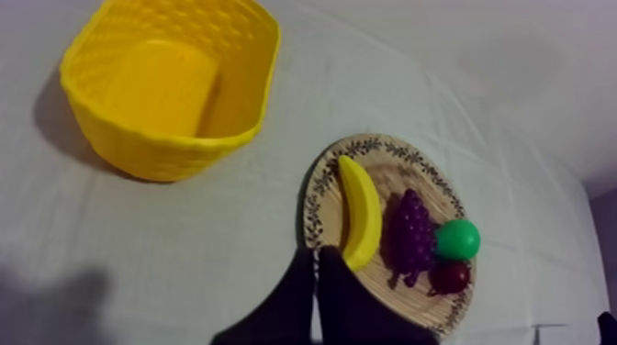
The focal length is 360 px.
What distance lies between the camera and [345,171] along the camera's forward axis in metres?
0.454

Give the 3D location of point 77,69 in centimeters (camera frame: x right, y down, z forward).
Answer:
(-21.2, -9.8, 26.6)

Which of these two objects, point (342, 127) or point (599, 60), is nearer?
point (342, 127)

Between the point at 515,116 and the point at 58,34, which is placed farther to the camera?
the point at 515,116

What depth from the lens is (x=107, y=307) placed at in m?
0.277

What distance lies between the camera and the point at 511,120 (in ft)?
2.843

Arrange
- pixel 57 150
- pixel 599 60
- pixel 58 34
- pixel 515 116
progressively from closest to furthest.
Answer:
pixel 57 150 → pixel 58 34 → pixel 599 60 → pixel 515 116

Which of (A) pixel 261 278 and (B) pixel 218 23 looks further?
(B) pixel 218 23

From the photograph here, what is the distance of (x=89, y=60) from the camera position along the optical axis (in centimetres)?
29.0

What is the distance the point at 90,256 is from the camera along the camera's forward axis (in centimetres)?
28.7

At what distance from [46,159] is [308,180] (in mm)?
315

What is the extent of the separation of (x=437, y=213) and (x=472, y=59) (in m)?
0.394

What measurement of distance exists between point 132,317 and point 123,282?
0.035m

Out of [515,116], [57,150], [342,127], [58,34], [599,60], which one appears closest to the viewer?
[57,150]

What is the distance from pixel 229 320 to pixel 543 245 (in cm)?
76.3

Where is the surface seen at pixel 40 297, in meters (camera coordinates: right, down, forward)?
(-0.247, 0.113, 0.244)

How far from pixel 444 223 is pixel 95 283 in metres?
0.501

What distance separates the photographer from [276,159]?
443mm

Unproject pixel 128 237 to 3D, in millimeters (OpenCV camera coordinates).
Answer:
(-178, 61, 315)

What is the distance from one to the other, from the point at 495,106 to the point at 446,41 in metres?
0.267

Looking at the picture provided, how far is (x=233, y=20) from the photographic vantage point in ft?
1.336

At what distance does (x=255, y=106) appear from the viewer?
0.331 meters

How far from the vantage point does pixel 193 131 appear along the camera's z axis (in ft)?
1.304
